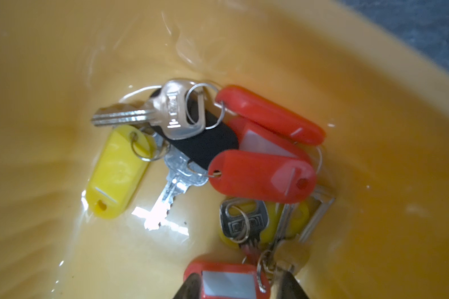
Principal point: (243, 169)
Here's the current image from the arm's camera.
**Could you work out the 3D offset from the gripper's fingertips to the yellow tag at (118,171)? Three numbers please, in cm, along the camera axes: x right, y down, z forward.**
[-5.9, -4.9, -0.3]

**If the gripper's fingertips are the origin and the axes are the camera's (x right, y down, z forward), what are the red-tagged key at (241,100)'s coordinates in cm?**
[0.0, -7.8, -1.2]

